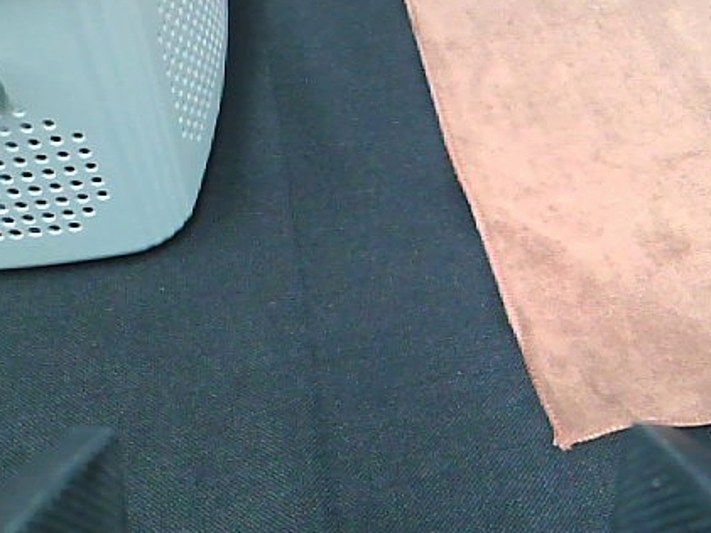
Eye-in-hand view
Please determine how far apart the spot at pixel <244, 19> and the spot at pixel <472, 272> are. Measure in mm. My estimate is 272 mm.
The spot at pixel <472, 272> — depth? Measure in mm. 440 mm or so.
Range to the spot at pixel <340, 343>? Measure in mm. That's 411 mm.
Please determine whether the spot at pixel <228, 285> is closer to the camera than the spot at pixel <493, 69>. yes
Determine the additional camera distance of the spot at pixel <244, 19> over the spot at pixel <379, 164>. Measure in mm. The gap is 98 mm.
